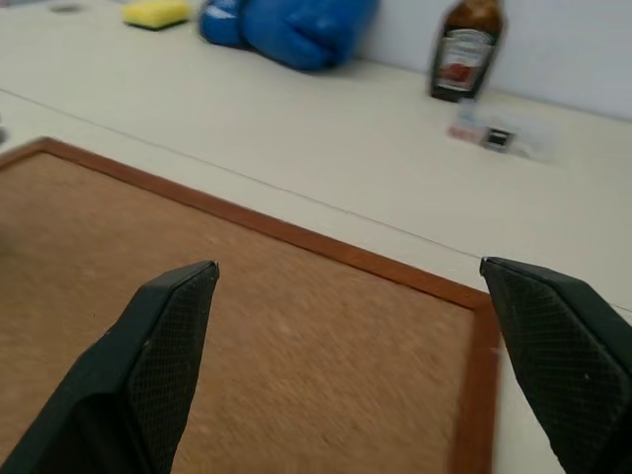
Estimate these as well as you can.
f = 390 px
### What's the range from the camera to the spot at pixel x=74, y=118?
~15.2 inches

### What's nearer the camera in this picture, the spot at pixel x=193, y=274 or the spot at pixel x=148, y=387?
The spot at pixel x=148, y=387

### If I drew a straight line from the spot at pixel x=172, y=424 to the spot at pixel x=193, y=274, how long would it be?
~1.2 inches

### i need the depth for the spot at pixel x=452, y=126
~17.4 inches

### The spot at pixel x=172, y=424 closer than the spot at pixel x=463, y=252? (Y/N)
Y

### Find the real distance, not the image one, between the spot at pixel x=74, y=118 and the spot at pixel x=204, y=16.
~12.3 inches

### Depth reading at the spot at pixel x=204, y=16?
~23.4 inches

